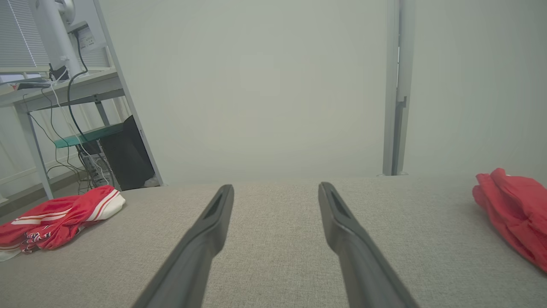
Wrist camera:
Q1. The point at (504, 45) is how far from the point at (438, 245) (inches)?
A1. 26

Q2. Depth estimate for the point at (113, 28), please. Measure in inches.
A2. 29

Q3. Kindly provide the distance between the point at (113, 28) and the point at (111, 118). Measure in inches.
A3. 52

Q4. If you measured straight from the point at (253, 93) to the point at (419, 112) with a ruler, what would you get (inches)?
A4. 21

